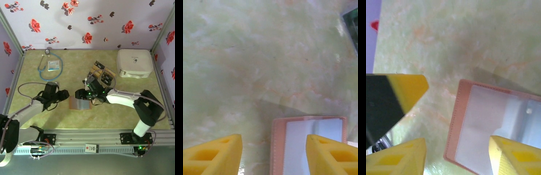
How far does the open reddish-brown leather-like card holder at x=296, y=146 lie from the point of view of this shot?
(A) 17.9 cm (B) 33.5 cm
A
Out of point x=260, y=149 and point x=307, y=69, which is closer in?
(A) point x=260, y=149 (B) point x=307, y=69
A
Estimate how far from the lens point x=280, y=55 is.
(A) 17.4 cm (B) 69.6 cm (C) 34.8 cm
A
